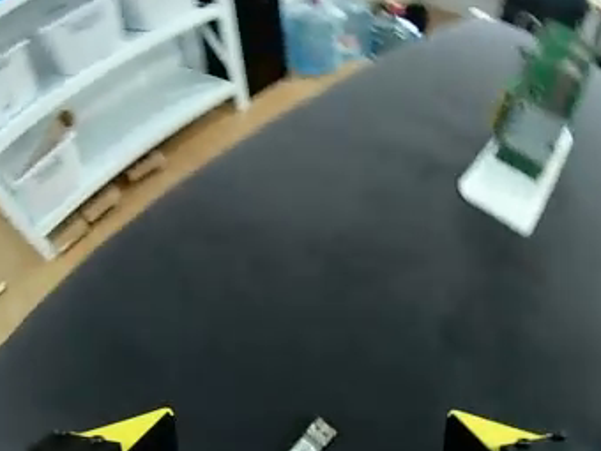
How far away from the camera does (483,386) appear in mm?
217

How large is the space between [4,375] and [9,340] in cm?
3.6

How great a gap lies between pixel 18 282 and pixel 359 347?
1566 mm

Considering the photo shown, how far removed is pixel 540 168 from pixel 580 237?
0.088m

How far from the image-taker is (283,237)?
0.312 meters

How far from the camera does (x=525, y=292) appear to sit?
0.860 ft

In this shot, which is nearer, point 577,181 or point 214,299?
point 214,299

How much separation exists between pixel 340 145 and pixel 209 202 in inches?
5.80

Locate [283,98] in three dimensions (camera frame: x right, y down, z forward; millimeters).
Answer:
(-87, -659, 1840)

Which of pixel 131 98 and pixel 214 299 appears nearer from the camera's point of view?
pixel 214 299

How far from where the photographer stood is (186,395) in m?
0.229

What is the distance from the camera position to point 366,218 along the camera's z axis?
321 millimetres

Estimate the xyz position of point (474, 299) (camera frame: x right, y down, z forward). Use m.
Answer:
(0.135, 0.054, 0.262)

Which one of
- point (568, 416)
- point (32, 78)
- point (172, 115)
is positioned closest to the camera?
point (568, 416)

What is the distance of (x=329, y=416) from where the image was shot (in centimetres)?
21.5

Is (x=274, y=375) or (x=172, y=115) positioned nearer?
(x=274, y=375)

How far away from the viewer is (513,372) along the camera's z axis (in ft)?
0.724

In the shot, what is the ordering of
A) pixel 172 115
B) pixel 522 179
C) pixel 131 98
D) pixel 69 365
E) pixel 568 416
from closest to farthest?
pixel 568 416 < pixel 69 365 < pixel 522 179 < pixel 172 115 < pixel 131 98

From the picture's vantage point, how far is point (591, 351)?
8.71 inches

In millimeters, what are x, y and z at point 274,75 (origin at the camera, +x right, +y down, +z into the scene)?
(-138, -811, 1883)

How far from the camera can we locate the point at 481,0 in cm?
251.3

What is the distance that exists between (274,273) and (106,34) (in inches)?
49.59

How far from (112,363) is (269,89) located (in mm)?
1863
